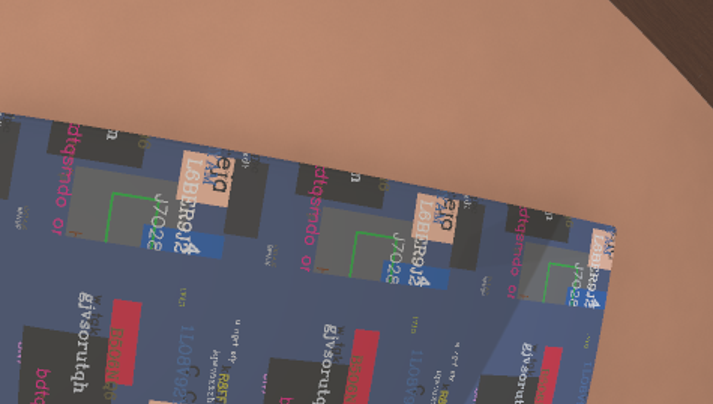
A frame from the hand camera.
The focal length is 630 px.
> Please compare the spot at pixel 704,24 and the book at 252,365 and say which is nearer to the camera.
the book at 252,365
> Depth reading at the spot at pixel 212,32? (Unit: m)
0.191 m
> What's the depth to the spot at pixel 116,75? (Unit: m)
0.181 m
